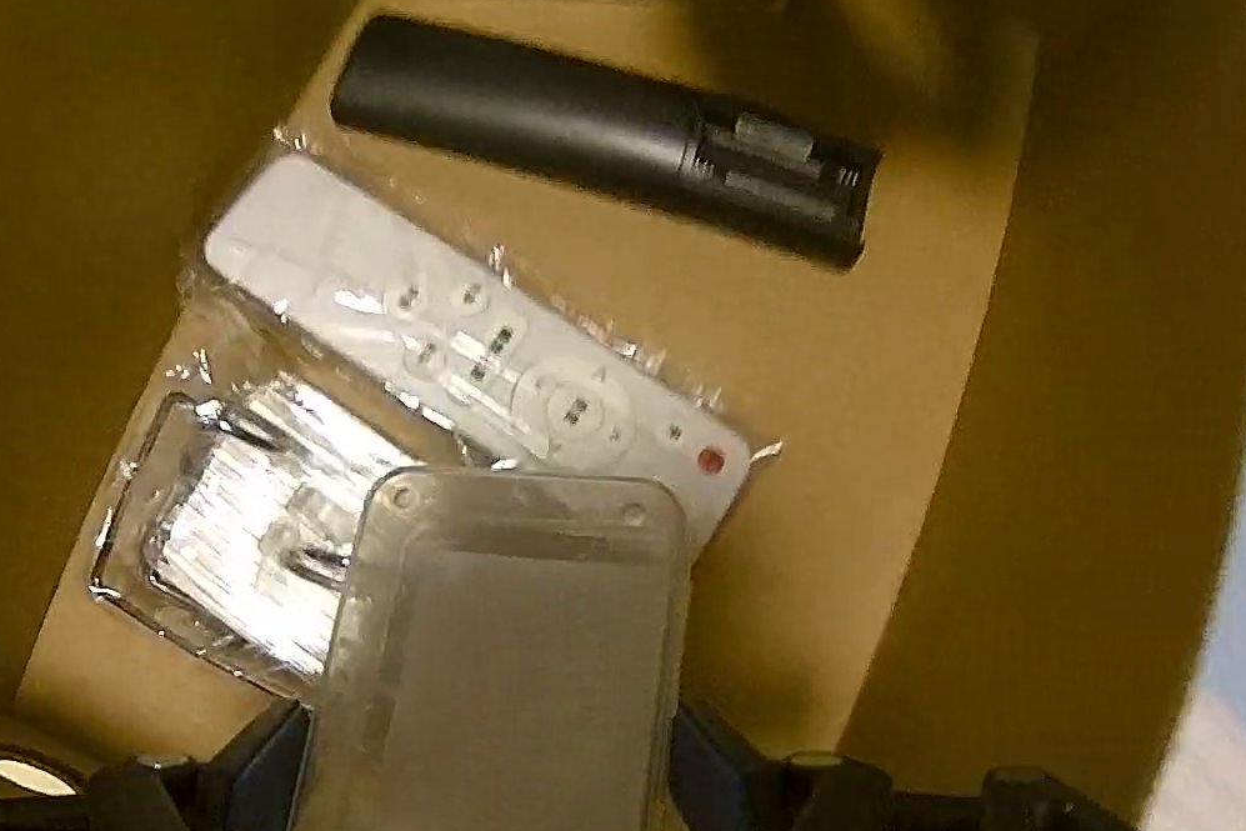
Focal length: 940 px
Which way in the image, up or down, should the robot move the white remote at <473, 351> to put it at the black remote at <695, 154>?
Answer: up
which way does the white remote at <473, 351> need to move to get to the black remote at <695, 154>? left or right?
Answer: right
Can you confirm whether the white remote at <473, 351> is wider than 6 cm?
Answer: no
